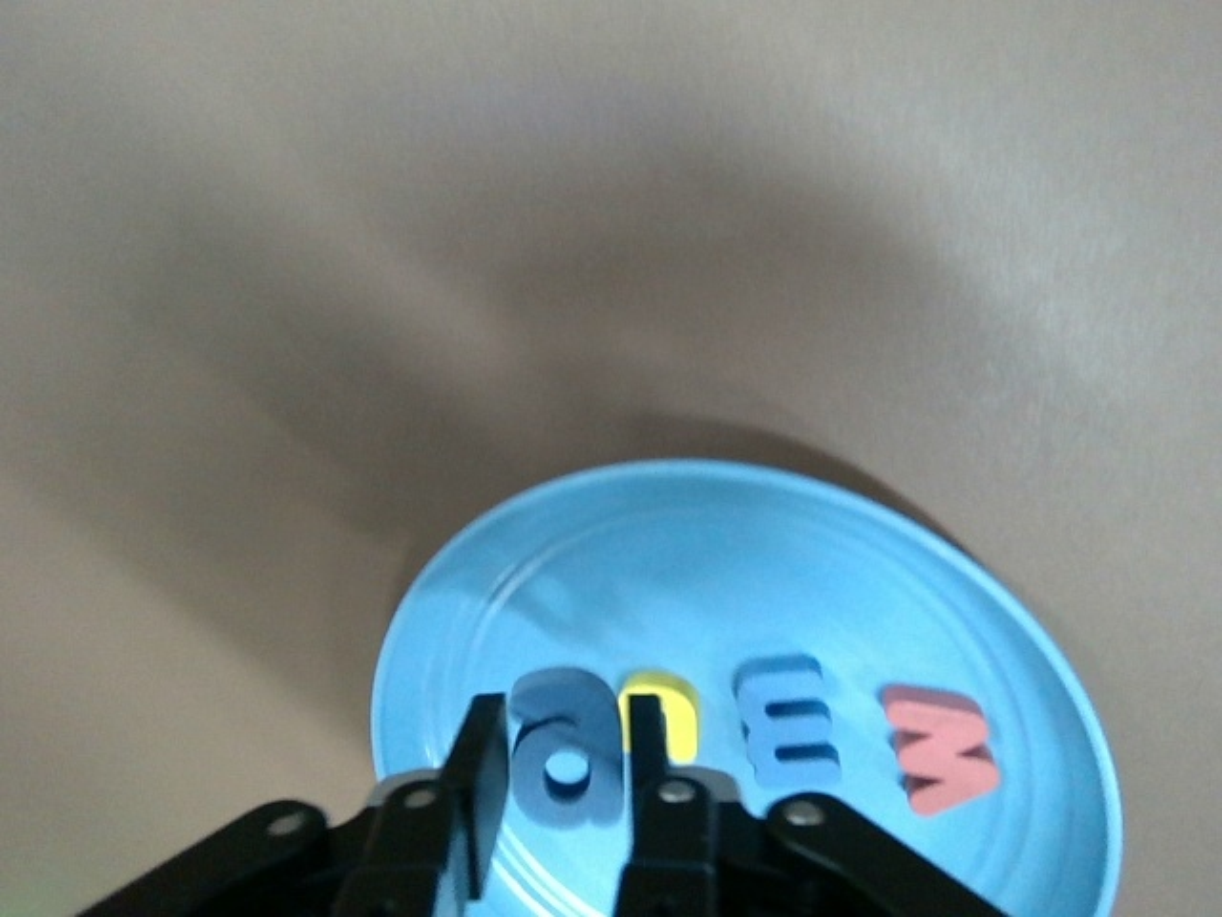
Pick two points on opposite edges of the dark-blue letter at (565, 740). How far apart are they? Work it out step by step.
True size ≈ 3.1 cm
Edges: (564, 667), (568, 826)
Size in pixels = sqrt((568 - 564)^2 + (826 - 667)^2) = 159 px
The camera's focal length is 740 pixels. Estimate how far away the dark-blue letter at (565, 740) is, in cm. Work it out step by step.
Distance = focal length * true size / size in pixels = 740 * 3.1 / 159 = 14.4 cm
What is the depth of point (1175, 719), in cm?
18.0
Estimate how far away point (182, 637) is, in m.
0.258
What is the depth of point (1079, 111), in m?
0.152
